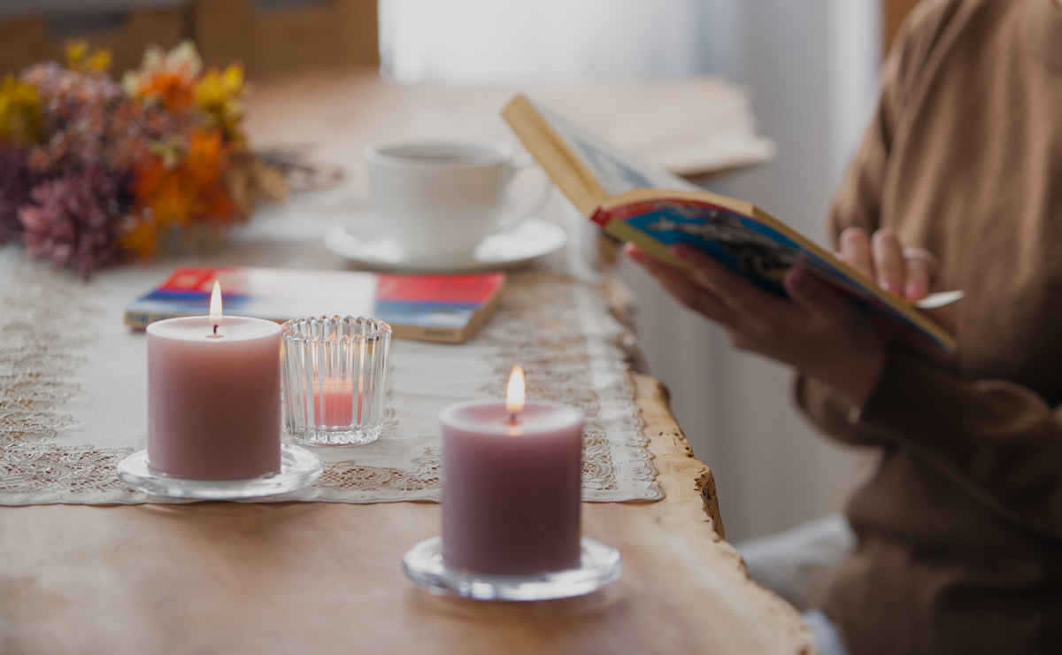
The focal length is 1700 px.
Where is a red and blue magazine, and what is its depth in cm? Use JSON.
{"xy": [329, 298], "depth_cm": 96.5}
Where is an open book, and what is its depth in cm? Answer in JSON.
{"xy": [689, 217], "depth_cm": 88.1}
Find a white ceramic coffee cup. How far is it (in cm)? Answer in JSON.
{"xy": [441, 193], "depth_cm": 105.1}
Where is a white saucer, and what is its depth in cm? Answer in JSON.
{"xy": [482, 259], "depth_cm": 107.7}
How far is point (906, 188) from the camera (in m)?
1.13
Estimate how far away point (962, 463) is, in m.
1.01
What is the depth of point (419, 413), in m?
0.83
